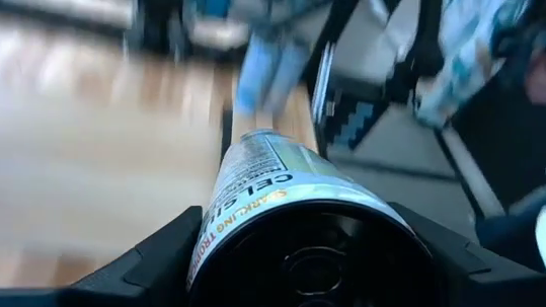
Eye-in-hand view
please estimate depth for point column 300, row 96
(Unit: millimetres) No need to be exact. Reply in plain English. About 783 mm.
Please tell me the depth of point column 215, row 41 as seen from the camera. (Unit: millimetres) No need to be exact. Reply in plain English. It's 788 mm away.
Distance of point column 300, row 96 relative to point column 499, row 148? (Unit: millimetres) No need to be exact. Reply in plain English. ~1639 mm
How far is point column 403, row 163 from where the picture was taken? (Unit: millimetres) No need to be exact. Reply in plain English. That's 1950 mm.
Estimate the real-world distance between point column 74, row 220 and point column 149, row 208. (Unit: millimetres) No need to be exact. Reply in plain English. approx 67 mm
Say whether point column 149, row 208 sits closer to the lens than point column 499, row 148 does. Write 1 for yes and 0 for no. 1
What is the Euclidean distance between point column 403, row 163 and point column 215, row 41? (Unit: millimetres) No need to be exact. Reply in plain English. 1506 mm or so.
